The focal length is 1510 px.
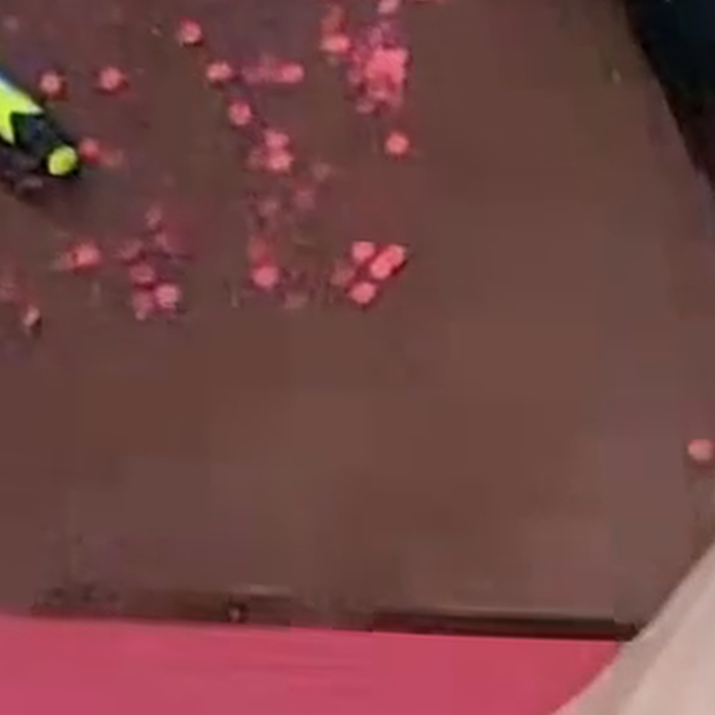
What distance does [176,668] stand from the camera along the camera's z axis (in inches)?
10.66

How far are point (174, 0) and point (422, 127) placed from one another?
0.238ft

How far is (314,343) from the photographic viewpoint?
33.4cm

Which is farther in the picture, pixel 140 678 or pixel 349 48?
pixel 349 48

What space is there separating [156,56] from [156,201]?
4.0 centimetres

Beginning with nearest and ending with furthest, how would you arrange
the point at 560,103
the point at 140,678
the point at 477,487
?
the point at 140,678
the point at 477,487
the point at 560,103

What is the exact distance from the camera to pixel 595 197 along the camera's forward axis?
337mm

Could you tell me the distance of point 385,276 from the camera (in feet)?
1.107

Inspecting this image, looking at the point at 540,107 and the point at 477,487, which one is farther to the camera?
the point at 540,107

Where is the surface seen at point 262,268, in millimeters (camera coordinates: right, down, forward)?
(-21, -20, 341)

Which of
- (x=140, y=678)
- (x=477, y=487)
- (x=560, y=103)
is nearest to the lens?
(x=140, y=678)

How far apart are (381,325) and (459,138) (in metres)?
0.050

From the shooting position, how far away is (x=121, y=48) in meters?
0.369

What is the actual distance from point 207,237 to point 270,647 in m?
0.108

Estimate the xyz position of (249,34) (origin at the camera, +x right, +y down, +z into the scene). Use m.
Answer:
(-0.026, -0.079, 0.366)

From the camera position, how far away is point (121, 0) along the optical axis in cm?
37.3

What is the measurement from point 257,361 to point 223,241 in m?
0.031

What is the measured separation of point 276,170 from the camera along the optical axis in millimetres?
353

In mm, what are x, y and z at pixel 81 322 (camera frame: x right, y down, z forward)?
(-60, -8, 339)

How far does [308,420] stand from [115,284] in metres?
0.055

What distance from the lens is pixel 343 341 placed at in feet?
1.091

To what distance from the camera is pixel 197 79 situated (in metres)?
0.364

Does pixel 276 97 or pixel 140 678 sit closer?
pixel 140 678
